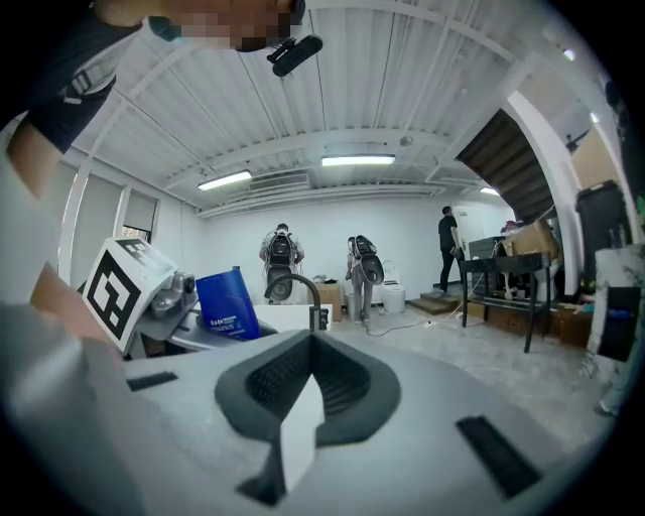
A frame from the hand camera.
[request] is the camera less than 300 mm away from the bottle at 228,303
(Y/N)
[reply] Y
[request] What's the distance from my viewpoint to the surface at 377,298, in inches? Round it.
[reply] Somewhere near 120 in.
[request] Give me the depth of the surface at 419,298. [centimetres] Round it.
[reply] Somewhere near 285 cm.
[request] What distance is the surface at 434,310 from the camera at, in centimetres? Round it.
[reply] 203 cm from the camera.
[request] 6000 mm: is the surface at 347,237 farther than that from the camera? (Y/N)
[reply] N
